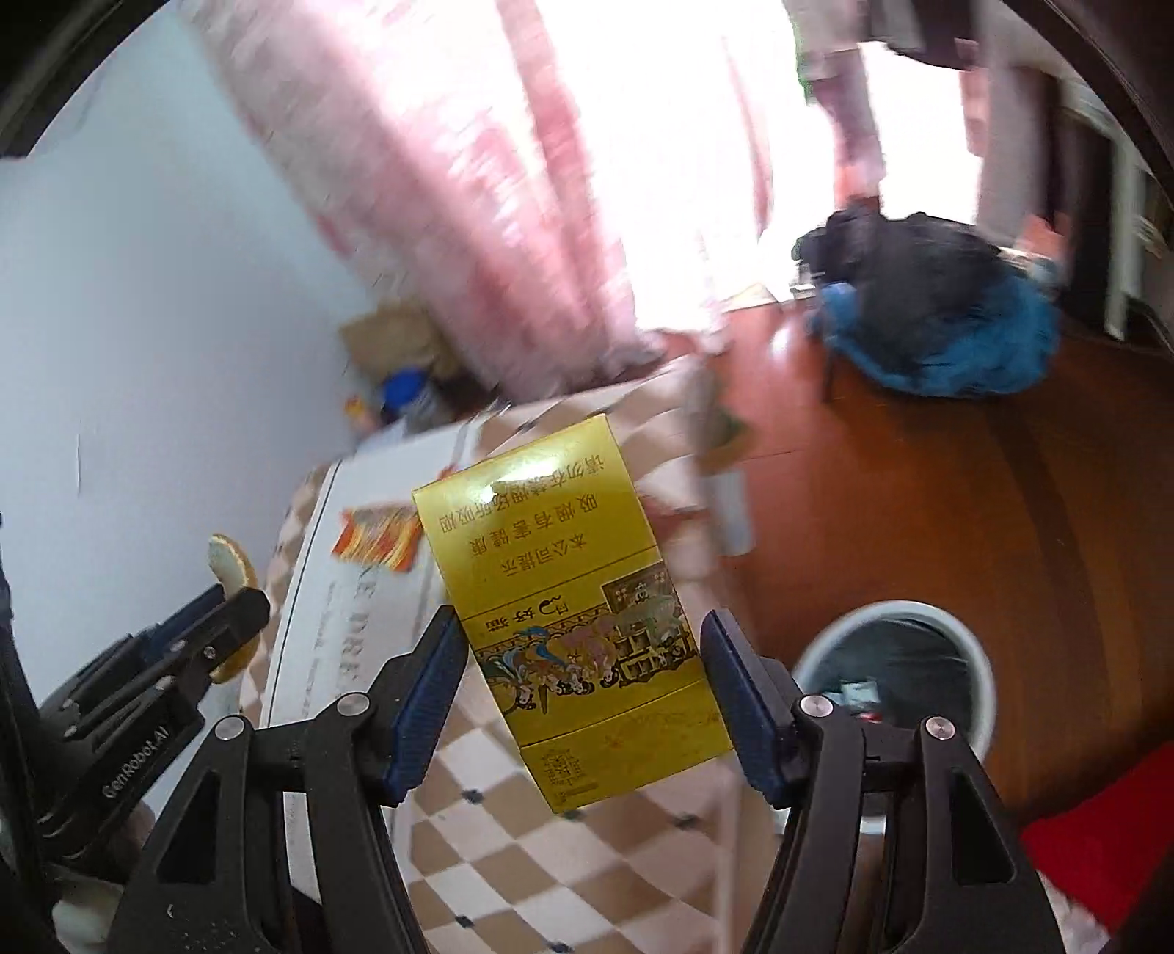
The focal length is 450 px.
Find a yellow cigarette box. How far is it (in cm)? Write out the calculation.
Position in the image: (568, 624)
Edges: (475, 658), (671, 579)
Size in pixels = √((671 − 475)² + (658 − 579)²) = 211 px
True size ≈ 5.5 cm
Distance from the camera = focal length × true size / size in pixels = 450 × 5.5 / 211 = 11.7 cm
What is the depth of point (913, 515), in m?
0.667
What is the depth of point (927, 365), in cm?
64.8
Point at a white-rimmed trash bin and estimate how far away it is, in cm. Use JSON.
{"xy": [891, 665], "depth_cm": 45.9}
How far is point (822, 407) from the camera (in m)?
0.846
